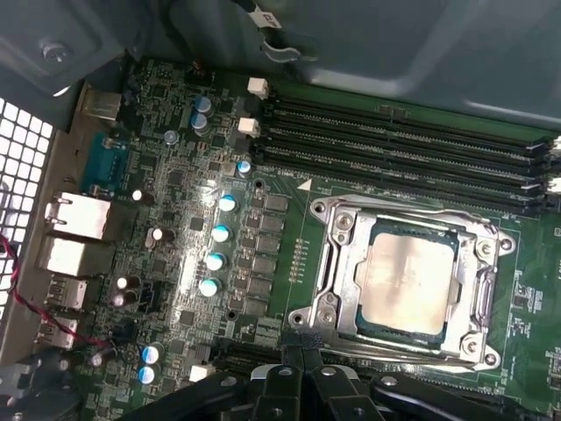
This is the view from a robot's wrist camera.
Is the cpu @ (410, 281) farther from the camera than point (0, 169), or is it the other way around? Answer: The cpu @ (410, 281) is more distant.
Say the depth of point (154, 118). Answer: That's 184 mm.
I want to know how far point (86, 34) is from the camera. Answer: Depth: 120 mm.
